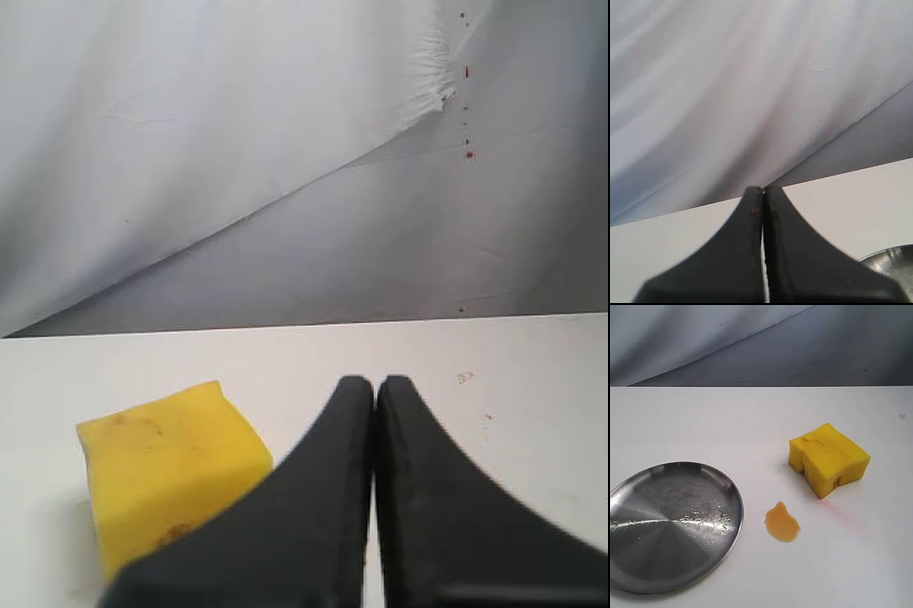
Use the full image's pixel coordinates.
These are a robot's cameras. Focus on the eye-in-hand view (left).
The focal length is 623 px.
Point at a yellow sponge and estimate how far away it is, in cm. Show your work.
Position in the image: (170, 477)
Edges: (93, 503), (240, 413)
Size in pixels = sqrt((240 - 93)**2 + (503 - 413)**2) = 172 px
Physical size ~ 10.7 cm
Distance from the camera = focal length * physical size / size in pixels = 623 * 10.7 / 172 = 38.8 cm
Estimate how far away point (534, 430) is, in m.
0.504
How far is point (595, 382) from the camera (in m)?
0.565
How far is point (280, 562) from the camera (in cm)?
6.2
